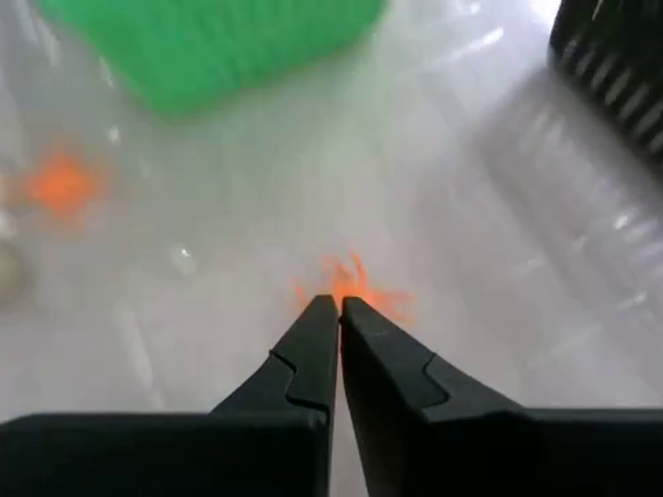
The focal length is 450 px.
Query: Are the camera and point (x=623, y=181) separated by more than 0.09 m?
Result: Yes
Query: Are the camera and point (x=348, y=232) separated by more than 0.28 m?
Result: No
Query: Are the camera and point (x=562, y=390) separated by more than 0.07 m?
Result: Yes
